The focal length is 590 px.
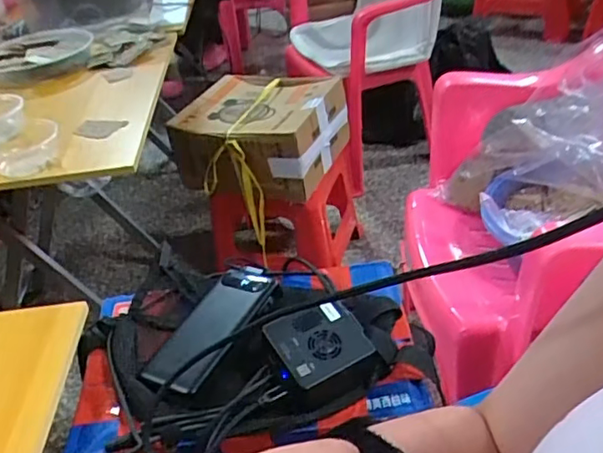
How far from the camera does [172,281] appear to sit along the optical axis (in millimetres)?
660

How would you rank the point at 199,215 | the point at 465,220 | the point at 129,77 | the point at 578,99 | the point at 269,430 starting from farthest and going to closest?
1. the point at 199,215
2. the point at 129,77
3. the point at 465,220
4. the point at 578,99
5. the point at 269,430

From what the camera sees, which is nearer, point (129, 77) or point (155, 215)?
point (129, 77)

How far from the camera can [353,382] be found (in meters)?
0.54

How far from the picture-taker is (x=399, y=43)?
1.68 metres

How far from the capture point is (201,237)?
1653mm

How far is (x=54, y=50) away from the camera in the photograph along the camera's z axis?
1271 millimetres

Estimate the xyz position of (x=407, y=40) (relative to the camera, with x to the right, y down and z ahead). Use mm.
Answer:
(300, -527, 1669)

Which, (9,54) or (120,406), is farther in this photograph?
(9,54)

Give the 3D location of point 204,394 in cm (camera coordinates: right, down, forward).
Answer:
(-8.9, 15.4, 53.8)

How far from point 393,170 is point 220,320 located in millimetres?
1383

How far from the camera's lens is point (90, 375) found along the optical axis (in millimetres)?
592

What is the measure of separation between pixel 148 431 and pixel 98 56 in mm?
1018

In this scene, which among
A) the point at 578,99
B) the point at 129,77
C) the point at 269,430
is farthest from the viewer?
the point at 129,77

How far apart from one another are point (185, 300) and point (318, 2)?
1767 millimetres

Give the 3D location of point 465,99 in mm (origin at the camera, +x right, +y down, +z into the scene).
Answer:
(291, -224, 1044)

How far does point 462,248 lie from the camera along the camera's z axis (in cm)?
103.6

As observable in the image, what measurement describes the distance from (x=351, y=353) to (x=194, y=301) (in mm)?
213

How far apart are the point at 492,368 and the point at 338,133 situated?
0.70 m

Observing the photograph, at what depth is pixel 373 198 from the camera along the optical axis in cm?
175.0

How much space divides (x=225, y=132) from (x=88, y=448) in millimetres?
809

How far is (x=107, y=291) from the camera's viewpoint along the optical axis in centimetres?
150.8

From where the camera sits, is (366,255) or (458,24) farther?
(458,24)
